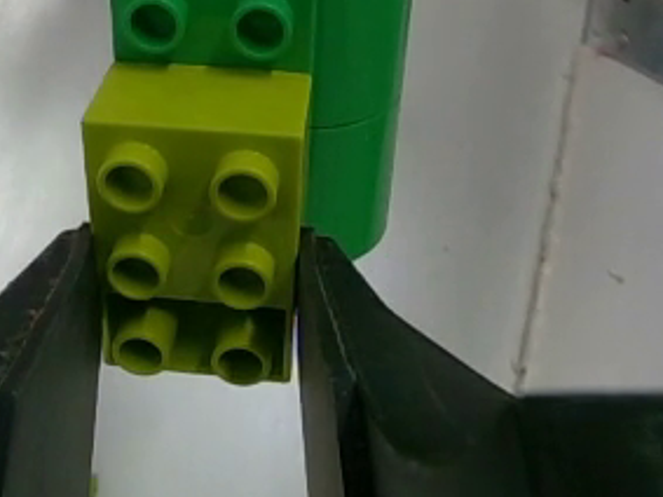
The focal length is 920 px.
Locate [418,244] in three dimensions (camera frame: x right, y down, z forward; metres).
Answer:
(0.040, -0.003, 0.438)

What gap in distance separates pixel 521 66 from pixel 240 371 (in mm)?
376

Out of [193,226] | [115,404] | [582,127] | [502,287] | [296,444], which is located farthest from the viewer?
[582,127]

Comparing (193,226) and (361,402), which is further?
(193,226)

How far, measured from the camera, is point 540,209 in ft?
1.550

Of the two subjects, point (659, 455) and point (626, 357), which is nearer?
point (659, 455)

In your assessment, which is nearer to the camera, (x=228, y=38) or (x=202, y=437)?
(x=228, y=38)

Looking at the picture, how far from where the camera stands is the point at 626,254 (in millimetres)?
484

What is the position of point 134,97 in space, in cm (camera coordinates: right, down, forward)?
(-2.9, -2.2, 13.1)

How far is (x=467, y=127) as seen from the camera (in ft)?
1.523

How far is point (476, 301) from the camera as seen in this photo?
1.460 ft

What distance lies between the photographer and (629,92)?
51.1 centimetres

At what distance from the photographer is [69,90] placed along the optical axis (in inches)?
14.95

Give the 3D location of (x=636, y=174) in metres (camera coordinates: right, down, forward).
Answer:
(0.160, -0.040, 0.500)

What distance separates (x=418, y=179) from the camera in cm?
44.6

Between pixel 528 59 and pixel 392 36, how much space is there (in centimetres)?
35.5

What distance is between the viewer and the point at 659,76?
52.4 cm

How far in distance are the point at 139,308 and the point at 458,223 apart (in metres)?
0.319

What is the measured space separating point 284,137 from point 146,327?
1.52 inches

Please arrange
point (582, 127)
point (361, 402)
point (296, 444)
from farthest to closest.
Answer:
point (582, 127), point (296, 444), point (361, 402)

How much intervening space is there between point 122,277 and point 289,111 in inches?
1.40

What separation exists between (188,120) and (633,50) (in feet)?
1.463

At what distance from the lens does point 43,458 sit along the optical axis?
0.326 feet
